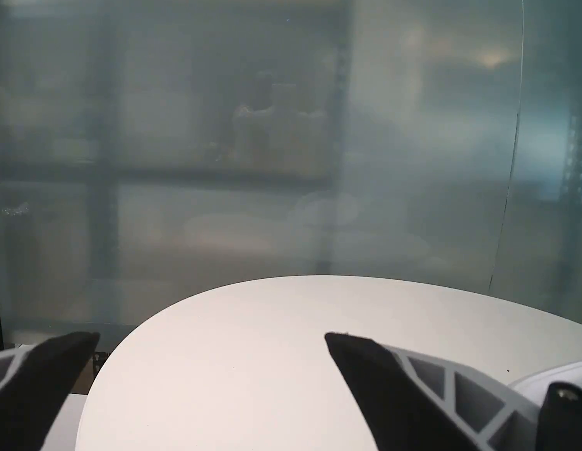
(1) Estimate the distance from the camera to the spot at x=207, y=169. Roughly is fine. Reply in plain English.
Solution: About 35 in from the camera.
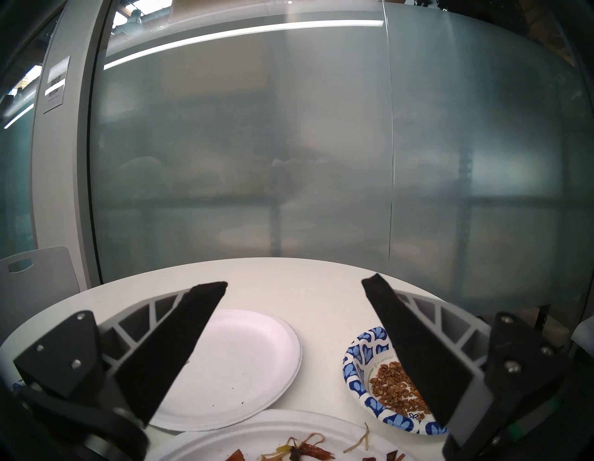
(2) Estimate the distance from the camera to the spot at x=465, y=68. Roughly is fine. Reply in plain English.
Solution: About 27 in from the camera.
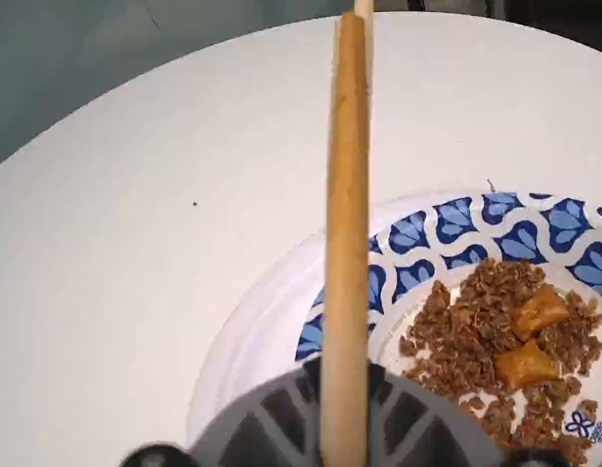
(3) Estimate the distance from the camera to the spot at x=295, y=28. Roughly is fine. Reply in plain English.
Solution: About 25 in from the camera.
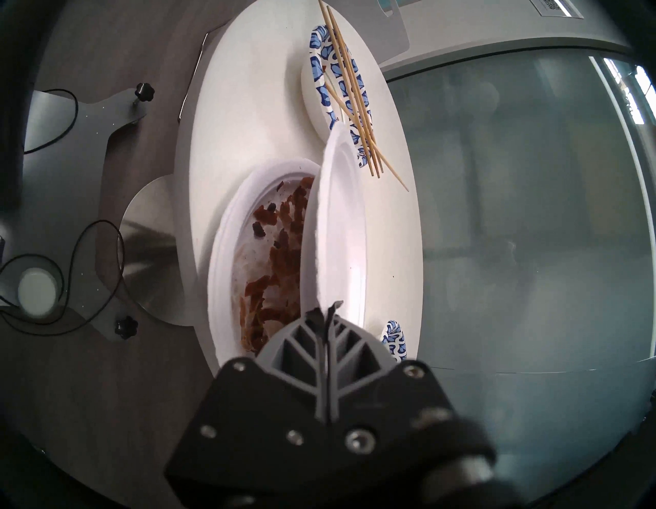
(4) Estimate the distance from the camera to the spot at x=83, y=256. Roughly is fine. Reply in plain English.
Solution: About 21 in from the camera.
